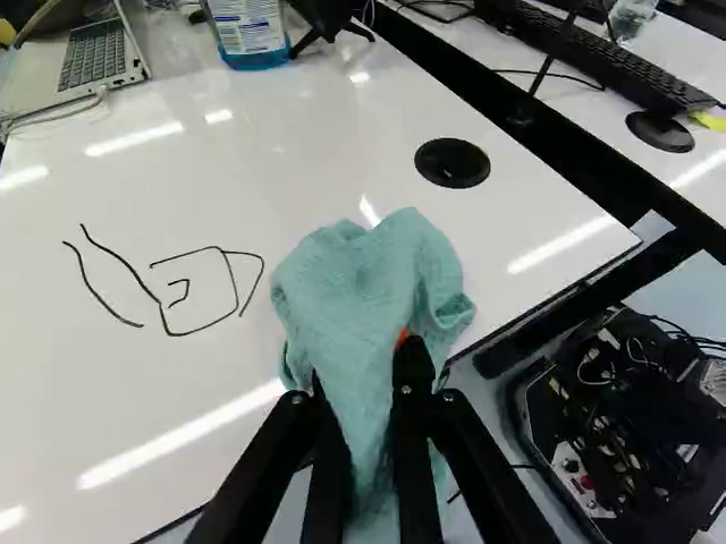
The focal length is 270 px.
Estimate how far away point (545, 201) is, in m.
0.291
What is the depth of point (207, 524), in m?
0.078
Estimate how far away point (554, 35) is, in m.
0.427
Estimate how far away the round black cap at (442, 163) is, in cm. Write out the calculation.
Physical size: about 9.0 cm
Edges: (414, 163), (490, 163)
Size in pixels = 490 - 414 = 76 px
Depth = focal length * physical size / size in pixels = 270 * 9.0 / 76 = 32.0 cm
